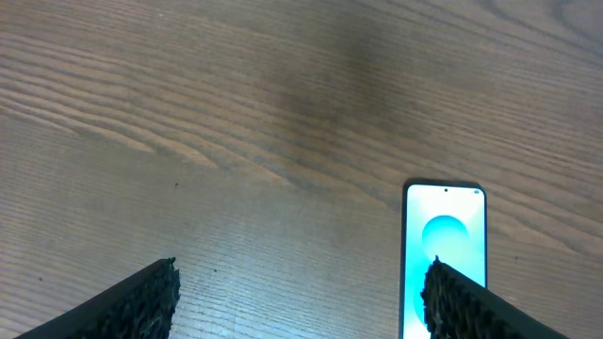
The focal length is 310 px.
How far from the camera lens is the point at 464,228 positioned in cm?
27.8

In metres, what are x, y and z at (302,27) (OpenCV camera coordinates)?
(-0.001, -0.146, 0.312)

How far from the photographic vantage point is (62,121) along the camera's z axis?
0.952 ft

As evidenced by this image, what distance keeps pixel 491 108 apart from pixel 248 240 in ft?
0.889

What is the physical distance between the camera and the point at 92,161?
28.5 cm

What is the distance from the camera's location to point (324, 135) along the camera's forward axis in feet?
0.971

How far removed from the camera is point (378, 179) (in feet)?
0.954

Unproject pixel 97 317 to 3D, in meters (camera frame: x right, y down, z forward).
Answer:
(-0.042, 0.030, 0.062)

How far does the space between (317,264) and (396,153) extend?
0.128m

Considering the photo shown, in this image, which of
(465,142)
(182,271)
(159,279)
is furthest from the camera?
(465,142)

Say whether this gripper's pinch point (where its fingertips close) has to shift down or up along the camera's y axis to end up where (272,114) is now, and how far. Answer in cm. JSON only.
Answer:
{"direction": "up", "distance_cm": 8.8}

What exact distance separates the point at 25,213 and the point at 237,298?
0.209 metres

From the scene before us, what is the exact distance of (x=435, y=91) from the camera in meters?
0.306

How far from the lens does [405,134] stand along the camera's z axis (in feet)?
0.979

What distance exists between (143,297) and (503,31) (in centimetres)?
39.0

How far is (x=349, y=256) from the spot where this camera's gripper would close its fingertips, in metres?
0.194

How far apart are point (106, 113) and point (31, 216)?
114 mm

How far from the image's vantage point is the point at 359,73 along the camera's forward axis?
30.7cm

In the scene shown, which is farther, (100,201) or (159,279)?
(100,201)

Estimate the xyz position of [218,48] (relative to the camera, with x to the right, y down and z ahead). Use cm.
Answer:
(-8.6, -12.2, 30.6)

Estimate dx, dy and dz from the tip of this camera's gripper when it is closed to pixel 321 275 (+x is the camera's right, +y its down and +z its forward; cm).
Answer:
(1.7, 6.1, 18.1)

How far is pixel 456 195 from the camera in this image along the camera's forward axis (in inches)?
11.12

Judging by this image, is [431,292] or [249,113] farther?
[249,113]

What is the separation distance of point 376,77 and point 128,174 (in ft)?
0.842

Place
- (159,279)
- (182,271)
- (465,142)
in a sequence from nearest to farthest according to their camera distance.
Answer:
(159,279)
(182,271)
(465,142)

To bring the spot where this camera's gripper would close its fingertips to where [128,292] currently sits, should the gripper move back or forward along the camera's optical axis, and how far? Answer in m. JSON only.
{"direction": "back", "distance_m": 0.022}
